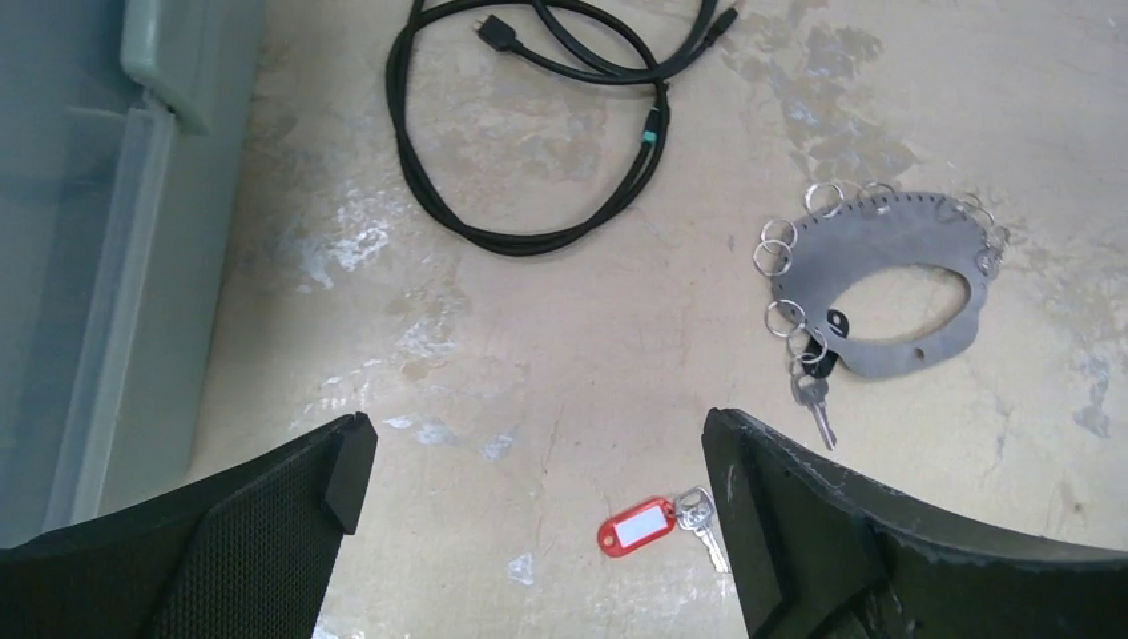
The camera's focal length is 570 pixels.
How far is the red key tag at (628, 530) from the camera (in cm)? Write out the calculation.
Physical span ~ 4.8 cm
Edge pixels: (599, 545), (673, 508)
Apparent span = sqrt((673 - 599)**2 + (545 - 508)**2) = 83 px
Depth = focal length * physical span / apparent span = 570 * 4.8 / 83 = 33.0 cm
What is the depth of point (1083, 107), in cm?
43.8
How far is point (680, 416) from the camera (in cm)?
34.7
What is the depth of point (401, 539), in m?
0.309
